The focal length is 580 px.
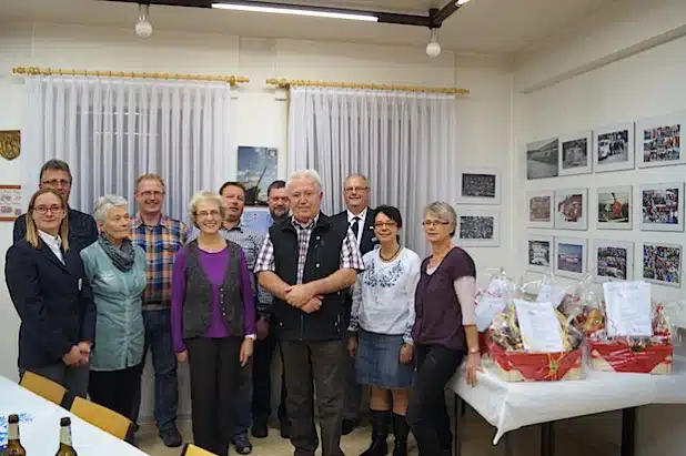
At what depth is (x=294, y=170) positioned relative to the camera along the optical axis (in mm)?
4250

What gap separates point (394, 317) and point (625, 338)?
1.16 m

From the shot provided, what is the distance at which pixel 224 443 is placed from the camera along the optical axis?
3.02 metres

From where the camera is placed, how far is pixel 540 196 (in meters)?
4.40

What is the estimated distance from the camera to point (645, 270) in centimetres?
334

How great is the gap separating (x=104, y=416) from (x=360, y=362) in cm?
164

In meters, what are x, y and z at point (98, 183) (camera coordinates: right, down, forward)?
(-1.67, -0.30, 3.97)

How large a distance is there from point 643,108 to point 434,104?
5.01 feet

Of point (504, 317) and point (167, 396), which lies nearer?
point (504, 317)

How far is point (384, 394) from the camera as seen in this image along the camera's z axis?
3.46 m

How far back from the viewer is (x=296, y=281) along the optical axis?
117 inches

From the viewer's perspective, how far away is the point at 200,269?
115 inches

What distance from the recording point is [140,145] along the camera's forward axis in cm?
404

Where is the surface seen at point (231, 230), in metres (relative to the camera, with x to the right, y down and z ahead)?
(-0.70, 0.01, 3.67)

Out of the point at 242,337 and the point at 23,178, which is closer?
the point at 242,337

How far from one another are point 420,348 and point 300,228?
0.89 m

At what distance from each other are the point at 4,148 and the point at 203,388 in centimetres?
236

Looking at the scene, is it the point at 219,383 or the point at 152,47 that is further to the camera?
the point at 152,47

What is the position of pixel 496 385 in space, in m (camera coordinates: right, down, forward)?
(0.68, 0.70, 2.57)

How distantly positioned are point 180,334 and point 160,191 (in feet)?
3.47

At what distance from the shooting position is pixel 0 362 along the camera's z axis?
3.98 metres
